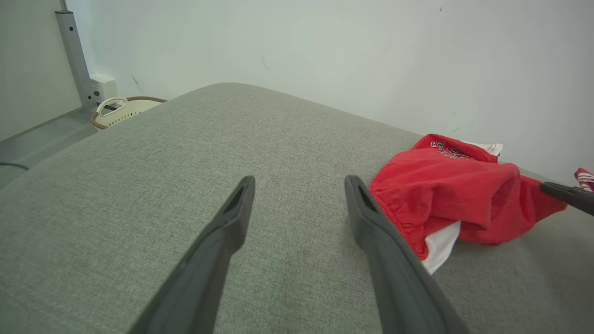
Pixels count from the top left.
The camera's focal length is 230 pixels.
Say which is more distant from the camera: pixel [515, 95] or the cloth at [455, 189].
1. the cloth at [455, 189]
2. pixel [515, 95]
2
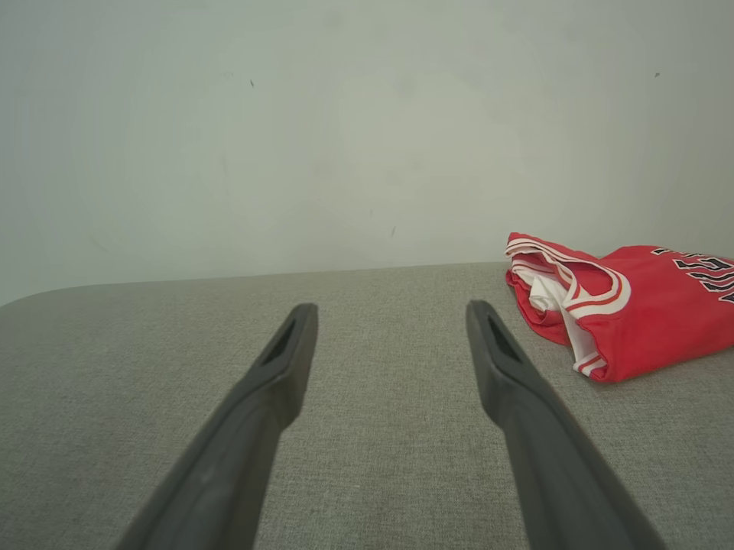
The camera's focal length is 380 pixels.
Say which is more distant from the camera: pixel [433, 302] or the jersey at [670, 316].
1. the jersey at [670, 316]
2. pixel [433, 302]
2
